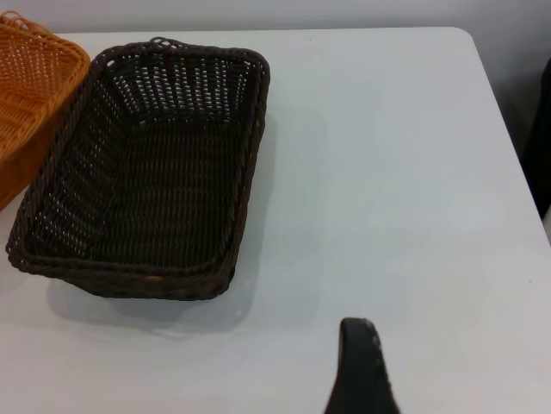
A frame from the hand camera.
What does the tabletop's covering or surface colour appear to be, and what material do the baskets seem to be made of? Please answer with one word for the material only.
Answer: Wicker
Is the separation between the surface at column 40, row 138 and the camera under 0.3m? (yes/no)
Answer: no
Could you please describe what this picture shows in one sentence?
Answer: An empty dark woven basket sits on a white table beside a partly visible orange-brown basket, with a black gripper finger at the bottom edge.
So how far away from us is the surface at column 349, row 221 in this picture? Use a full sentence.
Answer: Relative to the camera, the surface at column 349, row 221 sits at a depth of 0.573m.
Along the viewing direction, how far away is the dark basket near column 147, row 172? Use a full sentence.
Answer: The camera is separated from the dark basket near column 147, row 172 by 0.644m.
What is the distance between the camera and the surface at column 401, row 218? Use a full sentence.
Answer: The surface at column 401, row 218 appears at a camera distance of 0.573m.
